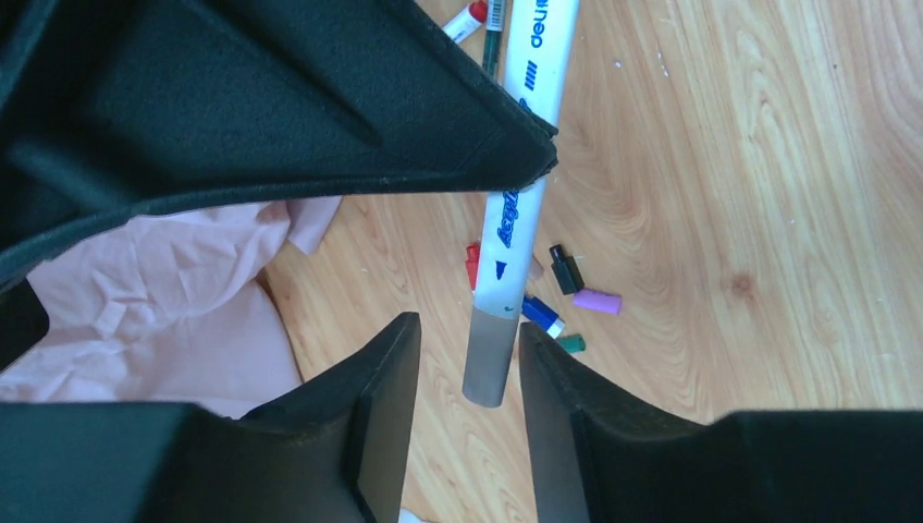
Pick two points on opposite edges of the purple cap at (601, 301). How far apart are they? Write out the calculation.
Real size: about 3.1 cm
Edges: (573, 295), (620, 306)
Size in the image = sqrt((620 - 573)^2 + (306 - 295)^2) = 48 px
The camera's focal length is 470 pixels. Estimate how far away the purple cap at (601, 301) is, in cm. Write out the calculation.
Depth = focal length * real size / size in the image = 470 * 3.1 / 48 = 30.4 cm
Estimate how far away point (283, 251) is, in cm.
49.1
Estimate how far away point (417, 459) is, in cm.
51.3
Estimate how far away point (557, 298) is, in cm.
33.6
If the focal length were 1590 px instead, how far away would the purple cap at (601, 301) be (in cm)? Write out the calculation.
Depth = focal length * real size / size in the image = 1590 * 3.1 / 48 = 102.7 cm
